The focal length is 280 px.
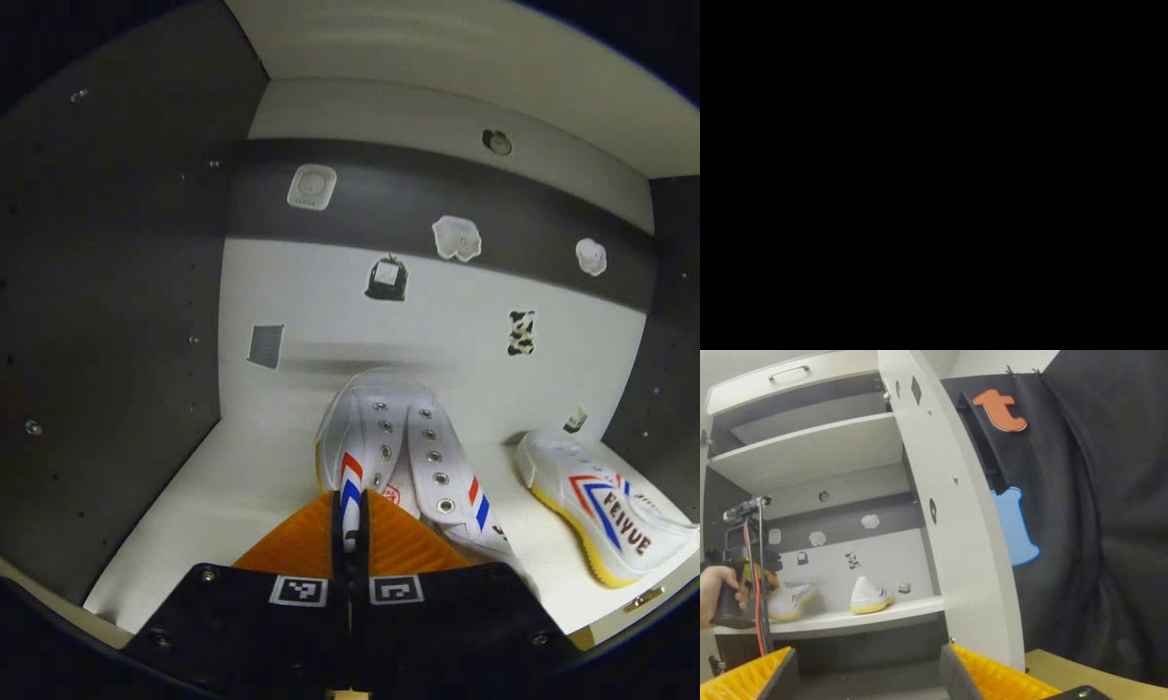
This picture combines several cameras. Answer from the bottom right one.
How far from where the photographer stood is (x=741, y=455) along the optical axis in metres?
0.52

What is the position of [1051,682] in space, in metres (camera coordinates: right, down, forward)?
(0.357, 0.466, 0.574)

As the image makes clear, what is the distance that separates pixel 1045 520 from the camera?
3.260 ft

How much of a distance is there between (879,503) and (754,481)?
391 mm

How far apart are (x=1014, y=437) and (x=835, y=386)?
73.8 cm

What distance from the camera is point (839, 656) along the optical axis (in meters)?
0.62

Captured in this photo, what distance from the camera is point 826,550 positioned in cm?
72.7

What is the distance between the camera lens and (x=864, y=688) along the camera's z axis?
0.47 metres

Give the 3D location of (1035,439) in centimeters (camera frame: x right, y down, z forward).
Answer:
(44.8, -40.5, 104.8)

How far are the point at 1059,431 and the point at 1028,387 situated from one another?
29.8 centimetres

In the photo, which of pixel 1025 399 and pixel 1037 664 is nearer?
pixel 1037 664

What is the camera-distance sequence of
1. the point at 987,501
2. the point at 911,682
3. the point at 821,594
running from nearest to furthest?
the point at 987,501 < the point at 911,682 < the point at 821,594

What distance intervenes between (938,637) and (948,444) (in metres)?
0.60

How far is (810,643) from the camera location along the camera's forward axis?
2.024 feet

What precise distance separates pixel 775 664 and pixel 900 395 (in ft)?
1.49

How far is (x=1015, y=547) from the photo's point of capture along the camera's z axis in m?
0.97

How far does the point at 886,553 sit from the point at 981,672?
0.65m

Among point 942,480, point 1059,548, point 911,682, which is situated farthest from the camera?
point 1059,548

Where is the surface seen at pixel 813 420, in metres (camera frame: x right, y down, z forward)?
(-0.347, -0.374, 0.711)

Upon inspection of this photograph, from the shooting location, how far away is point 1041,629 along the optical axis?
92.4cm

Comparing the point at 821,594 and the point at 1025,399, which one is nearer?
the point at 821,594

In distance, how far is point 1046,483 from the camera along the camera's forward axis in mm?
1016

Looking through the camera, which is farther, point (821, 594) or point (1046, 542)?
point (1046, 542)
